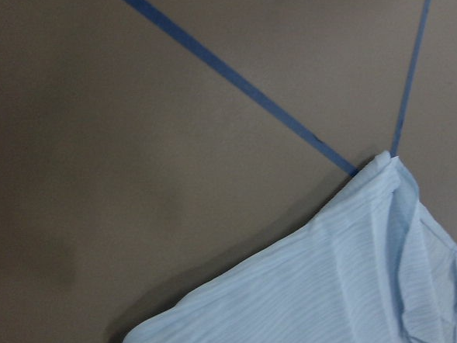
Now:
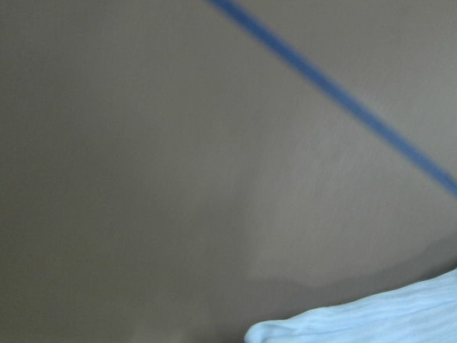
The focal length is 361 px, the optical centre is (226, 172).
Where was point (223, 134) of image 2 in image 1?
out of view
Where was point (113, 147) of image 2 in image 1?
out of view
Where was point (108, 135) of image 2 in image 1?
out of view
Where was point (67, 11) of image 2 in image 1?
out of view
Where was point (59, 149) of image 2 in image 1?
out of view
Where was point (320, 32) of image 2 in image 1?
out of view
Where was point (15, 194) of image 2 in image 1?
out of view
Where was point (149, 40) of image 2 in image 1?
out of view
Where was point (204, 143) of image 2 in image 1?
out of view
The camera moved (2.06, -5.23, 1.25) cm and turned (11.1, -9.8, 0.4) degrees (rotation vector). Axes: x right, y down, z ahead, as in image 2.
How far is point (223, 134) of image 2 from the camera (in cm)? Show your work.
Same point in image 1: out of view, so can't triangulate
Estimated depth ≈ 21.5 cm
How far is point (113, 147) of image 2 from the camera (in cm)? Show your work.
Same point in image 1: out of view, so can't triangulate
Estimated depth ≈ 19.3 cm
